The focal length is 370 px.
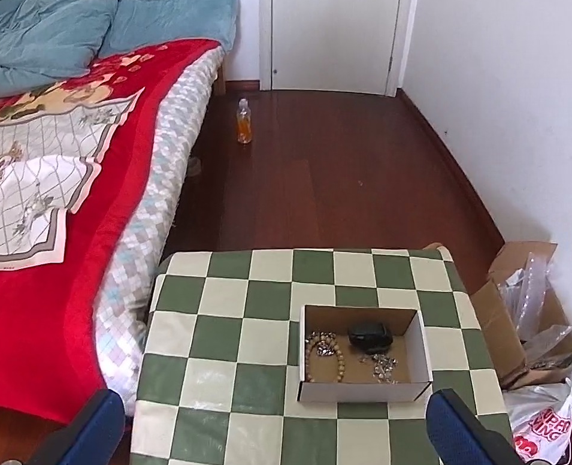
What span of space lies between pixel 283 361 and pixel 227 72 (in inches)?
83.23

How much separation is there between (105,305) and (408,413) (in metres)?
0.489

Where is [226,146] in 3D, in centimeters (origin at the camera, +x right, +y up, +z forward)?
(-28.5, 42.1, 173.8)

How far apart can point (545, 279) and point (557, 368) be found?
1.015 feet

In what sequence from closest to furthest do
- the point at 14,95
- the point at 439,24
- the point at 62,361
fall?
the point at 62,361, the point at 14,95, the point at 439,24

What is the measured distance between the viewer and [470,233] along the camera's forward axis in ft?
4.503

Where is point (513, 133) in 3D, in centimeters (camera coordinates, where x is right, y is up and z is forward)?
(84.1, 39.7, 115.2)

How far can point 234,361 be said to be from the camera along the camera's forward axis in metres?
0.500

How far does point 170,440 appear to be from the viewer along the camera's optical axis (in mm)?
408

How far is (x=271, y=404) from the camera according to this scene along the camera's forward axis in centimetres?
45.6

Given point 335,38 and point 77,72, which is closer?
point 77,72

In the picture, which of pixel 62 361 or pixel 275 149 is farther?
pixel 275 149

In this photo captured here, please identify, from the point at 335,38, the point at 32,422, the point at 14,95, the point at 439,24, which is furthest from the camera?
the point at 335,38

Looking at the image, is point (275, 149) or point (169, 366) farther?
point (275, 149)

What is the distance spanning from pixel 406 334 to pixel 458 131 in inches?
55.22

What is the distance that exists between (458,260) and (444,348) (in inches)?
32.98

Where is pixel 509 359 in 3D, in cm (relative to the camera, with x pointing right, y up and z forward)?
(59.3, -31.1, 79.4)

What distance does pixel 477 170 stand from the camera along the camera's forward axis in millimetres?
1437

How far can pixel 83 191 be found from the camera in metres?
0.712

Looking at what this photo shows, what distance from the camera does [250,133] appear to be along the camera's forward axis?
1.758m

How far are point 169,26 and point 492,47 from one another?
59.88 inches

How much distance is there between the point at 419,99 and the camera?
2.010 metres

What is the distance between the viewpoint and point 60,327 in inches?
18.67
